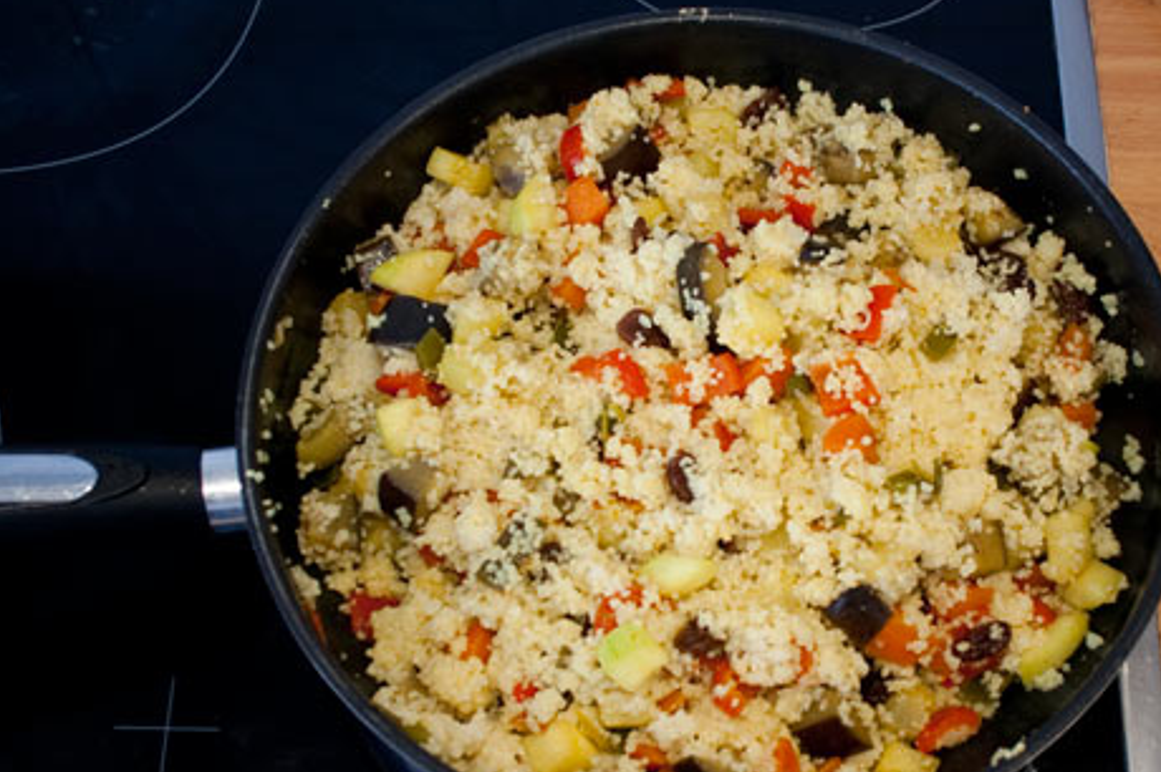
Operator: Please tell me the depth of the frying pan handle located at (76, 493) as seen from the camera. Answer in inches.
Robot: 22.2 inches
